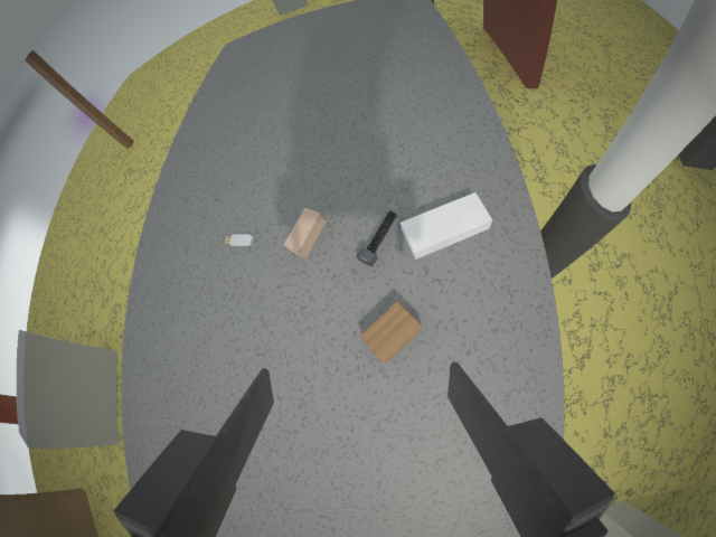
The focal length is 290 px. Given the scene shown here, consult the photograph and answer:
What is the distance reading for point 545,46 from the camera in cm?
83.7

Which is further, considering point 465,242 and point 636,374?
point 636,374

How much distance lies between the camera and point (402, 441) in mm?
270

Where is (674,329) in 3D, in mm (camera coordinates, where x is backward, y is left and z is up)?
(-620, -1257, -243)

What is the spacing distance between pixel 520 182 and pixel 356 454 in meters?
0.392

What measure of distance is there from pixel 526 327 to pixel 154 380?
54.3 cm

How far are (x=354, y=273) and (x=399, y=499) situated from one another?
275 millimetres

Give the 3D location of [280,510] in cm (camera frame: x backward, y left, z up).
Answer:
(-26.6, 9.9, -31.0)

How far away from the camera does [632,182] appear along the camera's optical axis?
0.206 meters

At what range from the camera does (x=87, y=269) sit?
5.070ft

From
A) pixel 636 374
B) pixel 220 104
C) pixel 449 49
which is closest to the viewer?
pixel 449 49

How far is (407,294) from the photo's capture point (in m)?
0.320

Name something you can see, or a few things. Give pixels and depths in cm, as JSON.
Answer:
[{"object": "bolt", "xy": [376, 242], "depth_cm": 33.2}, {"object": "USB stick", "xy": [239, 239], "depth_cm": 39.3}, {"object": "block", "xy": [304, 233], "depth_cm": 34.7}]

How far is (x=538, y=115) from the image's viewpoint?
3.419 feet

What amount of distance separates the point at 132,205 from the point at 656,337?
9.744 ft

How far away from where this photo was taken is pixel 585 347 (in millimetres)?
734

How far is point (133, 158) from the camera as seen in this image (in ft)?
5.957

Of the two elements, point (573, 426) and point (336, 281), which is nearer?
point (336, 281)
